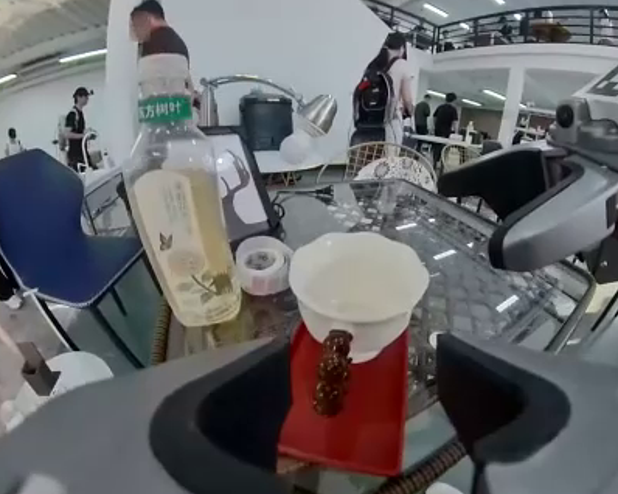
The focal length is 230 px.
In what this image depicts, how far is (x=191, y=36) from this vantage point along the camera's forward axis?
1.974 m

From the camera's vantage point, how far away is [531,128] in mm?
2537

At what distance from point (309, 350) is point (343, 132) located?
10.889ft

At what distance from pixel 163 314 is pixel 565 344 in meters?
0.450

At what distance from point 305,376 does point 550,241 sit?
0.637ft

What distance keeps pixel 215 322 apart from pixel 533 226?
10.53 inches

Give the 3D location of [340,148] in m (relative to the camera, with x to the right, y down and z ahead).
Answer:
(0.420, -1.408, 3.135)

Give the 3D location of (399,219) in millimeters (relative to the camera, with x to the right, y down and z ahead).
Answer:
(192, -57, 470)

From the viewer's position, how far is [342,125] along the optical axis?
116.71 inches

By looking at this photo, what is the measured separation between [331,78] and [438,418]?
3376 mm

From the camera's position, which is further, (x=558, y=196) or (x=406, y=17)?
(x=406, y=17)

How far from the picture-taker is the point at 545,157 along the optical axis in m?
0.109

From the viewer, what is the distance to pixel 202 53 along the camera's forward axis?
6.880 ft

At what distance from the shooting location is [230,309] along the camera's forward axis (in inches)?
9.51

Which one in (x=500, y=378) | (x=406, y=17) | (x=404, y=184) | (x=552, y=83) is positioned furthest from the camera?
(x=406, y=17)

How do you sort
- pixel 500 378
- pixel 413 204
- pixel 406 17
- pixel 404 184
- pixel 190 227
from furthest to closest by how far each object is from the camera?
pixel 406 17 > pixel 404 184 > pixel 413 204 > pixel 190 227 > pixel 500 378

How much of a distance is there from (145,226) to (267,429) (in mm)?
165

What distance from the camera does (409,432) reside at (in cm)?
14.7

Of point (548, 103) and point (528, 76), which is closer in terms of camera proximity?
point (528, 76)

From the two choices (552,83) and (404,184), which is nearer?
(404,184)

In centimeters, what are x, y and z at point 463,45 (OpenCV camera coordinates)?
(298.5, -416.1, 307.2)

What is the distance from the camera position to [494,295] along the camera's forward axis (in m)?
0.258

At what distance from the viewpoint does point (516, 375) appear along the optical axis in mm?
53
